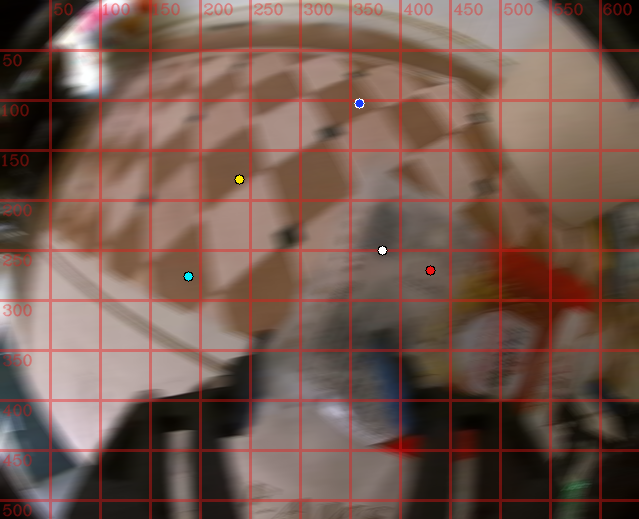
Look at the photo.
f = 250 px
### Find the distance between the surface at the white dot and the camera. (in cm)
12.8

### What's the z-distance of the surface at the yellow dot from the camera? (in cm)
14.9

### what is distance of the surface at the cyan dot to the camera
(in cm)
13.7

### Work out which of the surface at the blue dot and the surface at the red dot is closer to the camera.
surface at the red dot

